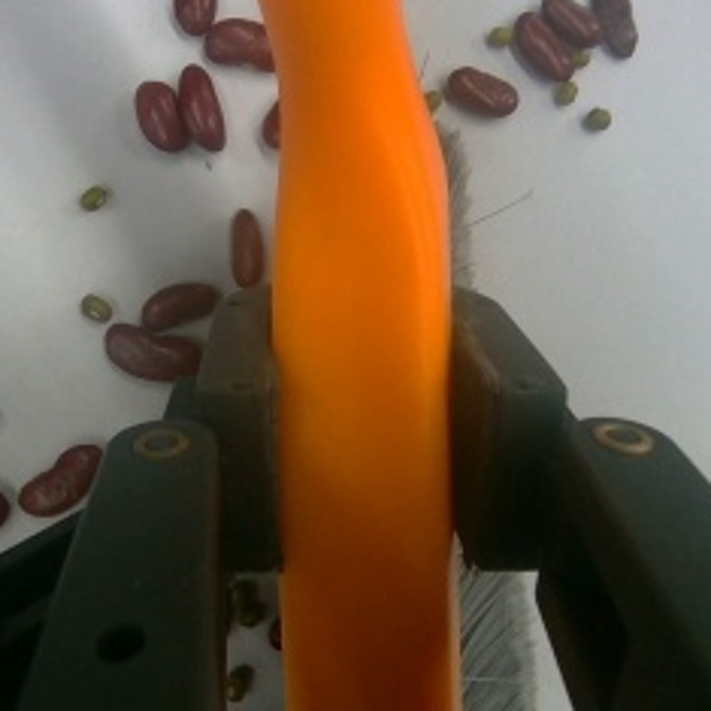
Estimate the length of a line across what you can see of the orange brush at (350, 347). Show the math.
Actual span ~ 2.0 cm
Endpoints: (274, 351), (449, 344)
Span in pixels = sqrt((449 - 274)**2 + (351 - 344)**2) = 175 px
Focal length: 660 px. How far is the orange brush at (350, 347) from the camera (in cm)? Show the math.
Distance = focal length * actual span / span in pixels = 660 * 2.0 / 175 = 7.5 cm
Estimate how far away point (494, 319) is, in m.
0.087
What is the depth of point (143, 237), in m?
0.124
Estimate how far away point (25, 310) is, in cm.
11.8
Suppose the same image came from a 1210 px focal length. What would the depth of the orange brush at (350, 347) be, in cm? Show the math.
Distance = focal length * actual span / span in pixels = 1210 * 2.0 / 175 = 13.8 cm
